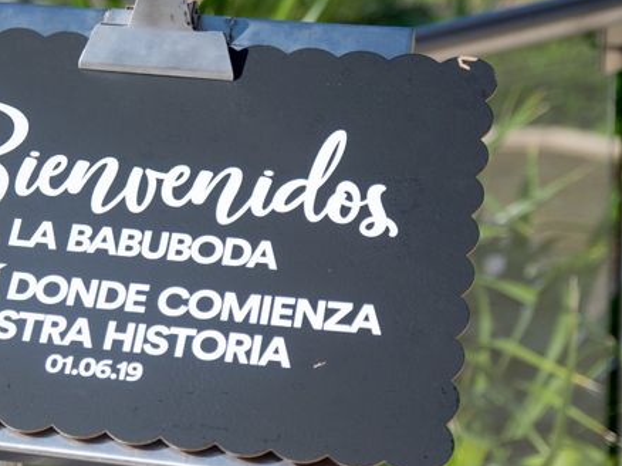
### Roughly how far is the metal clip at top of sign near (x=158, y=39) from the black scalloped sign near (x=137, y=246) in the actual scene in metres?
0.18 meters

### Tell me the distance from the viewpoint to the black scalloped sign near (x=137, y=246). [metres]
1.70 meters

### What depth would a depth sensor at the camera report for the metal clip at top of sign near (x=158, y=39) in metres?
1.75 meters

